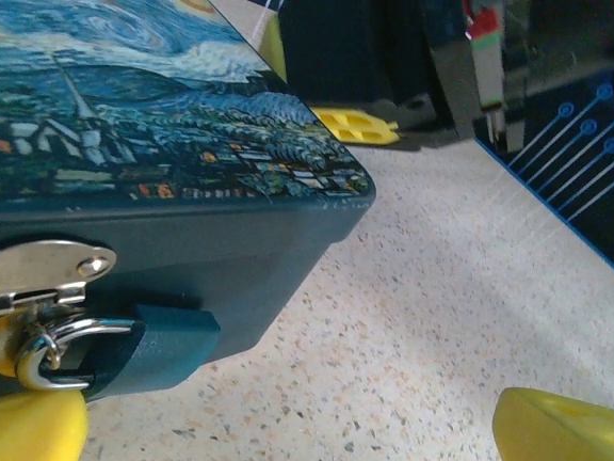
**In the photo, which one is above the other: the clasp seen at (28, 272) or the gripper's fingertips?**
In the photo, the clasp seen at (28, 272) is above the gripper's fingertips.

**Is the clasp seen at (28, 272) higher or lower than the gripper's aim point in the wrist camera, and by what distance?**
Just 42 mm up.

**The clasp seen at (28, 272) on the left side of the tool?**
Yes

